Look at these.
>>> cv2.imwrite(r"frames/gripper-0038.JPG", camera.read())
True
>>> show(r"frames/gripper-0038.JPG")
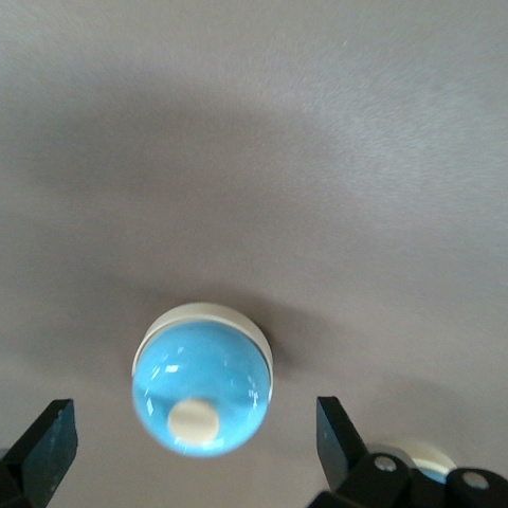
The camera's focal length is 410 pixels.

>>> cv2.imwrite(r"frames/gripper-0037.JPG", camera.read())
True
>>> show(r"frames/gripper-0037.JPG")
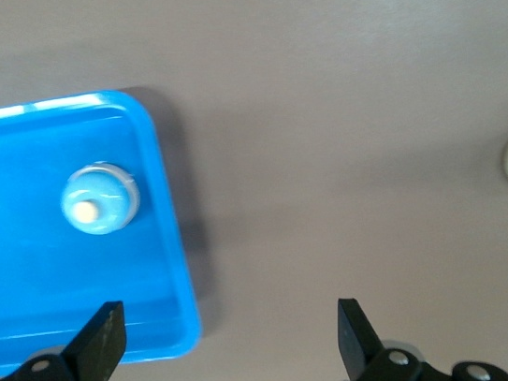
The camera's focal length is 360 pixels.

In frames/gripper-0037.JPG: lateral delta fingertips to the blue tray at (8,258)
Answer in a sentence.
I'd say 23.7 cm left.
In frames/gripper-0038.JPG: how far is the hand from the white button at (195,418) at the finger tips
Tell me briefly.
roughly 1.4 cm
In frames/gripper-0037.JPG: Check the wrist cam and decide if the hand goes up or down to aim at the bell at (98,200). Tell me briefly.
Direction: up.
